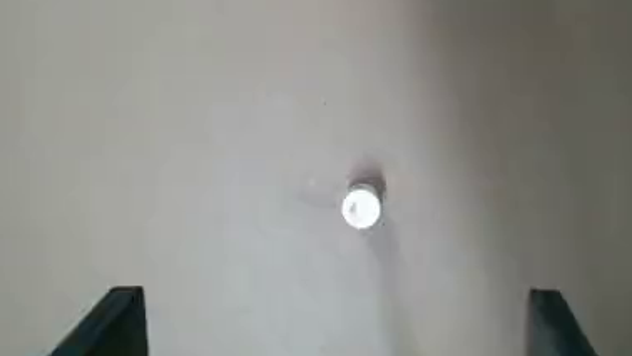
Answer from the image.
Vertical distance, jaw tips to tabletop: 18.1 in.
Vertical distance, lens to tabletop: 24.2 in.
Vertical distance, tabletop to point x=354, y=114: 0.0 in.
